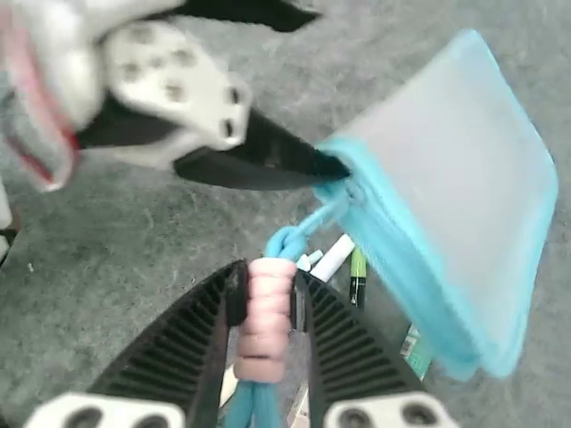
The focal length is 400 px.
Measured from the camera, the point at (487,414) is 0.274 metres away.
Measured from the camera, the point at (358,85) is 0.288 metres away.
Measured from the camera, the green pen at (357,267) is 0.263 metres away.
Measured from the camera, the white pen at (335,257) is 0.260 metres away.
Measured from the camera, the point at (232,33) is 0.273 metres away.
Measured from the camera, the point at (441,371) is 0.272 metres away.
